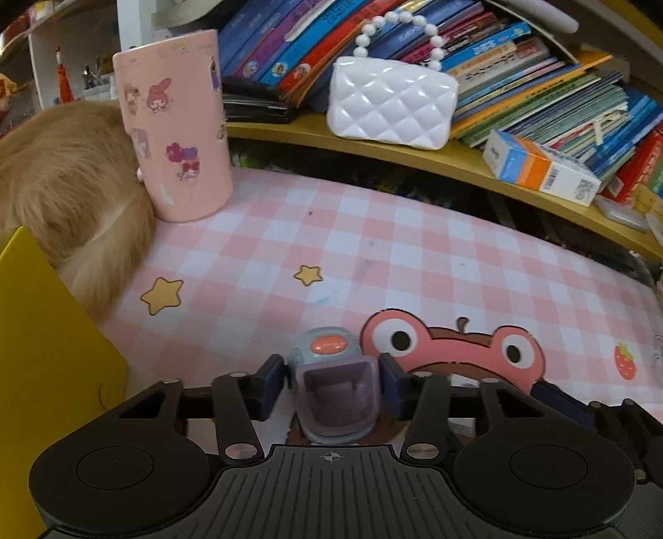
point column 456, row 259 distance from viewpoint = 24.6cm
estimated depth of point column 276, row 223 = 25.7cm
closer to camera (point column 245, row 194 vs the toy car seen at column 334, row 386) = the toy car seen at column 334, row 386
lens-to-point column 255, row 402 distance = 9.4cm
